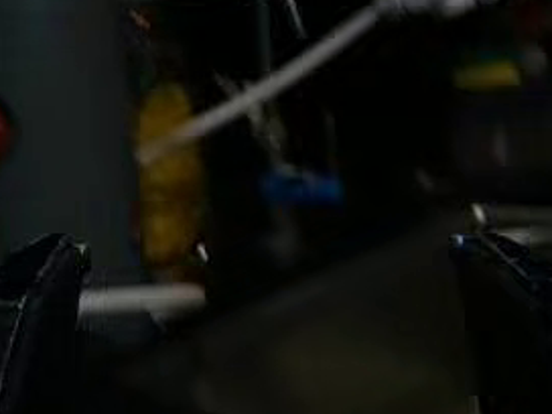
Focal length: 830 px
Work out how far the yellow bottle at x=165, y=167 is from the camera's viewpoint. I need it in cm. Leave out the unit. 62.8
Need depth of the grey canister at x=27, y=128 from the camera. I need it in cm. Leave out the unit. 47.0
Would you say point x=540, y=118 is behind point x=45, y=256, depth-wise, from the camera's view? Yes.
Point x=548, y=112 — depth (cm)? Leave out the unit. 96.7
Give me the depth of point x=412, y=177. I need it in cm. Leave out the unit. 91.8
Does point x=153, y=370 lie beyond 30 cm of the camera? Yes.
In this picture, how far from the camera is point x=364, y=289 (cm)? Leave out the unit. 70.9
